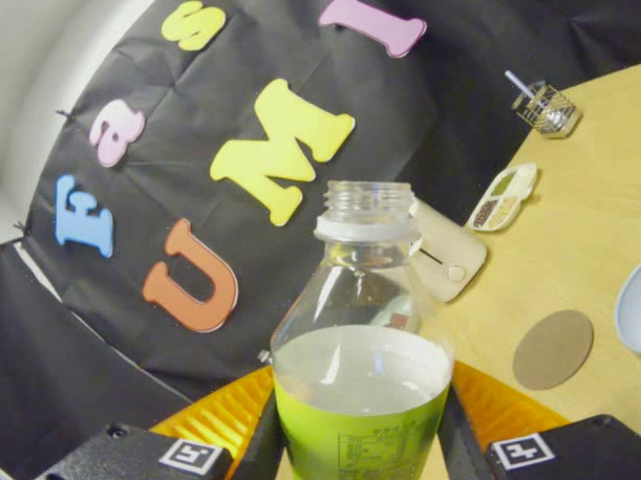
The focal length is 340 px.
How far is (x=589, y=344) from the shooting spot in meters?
0.228

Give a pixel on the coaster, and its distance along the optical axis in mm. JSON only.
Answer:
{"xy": [553, 349], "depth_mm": 272}

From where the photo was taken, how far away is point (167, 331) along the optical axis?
3.066ft

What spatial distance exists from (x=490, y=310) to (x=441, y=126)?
520 millimetres

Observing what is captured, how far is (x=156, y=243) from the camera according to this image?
0.932 metres

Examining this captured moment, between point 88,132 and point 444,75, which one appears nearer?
point 444,75

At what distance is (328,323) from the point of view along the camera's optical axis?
0.099m

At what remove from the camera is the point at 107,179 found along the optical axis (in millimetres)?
940

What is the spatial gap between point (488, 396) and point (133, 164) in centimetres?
110.0

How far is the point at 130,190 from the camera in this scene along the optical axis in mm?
928

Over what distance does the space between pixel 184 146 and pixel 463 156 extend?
753 mm

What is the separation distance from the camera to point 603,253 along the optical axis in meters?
0.280

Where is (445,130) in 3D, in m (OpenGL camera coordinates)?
(0.292, 0.298, -0.724)

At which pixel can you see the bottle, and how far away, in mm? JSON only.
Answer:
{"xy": [359, 366], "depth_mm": 92}

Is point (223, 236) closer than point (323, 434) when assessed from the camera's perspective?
No

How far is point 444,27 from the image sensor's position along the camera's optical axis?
2.180 ft

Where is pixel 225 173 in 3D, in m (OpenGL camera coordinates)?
(-0.260, 0.202, -0.870)

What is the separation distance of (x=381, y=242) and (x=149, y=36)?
1267mm

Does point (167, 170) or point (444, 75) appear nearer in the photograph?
point (444, 75)
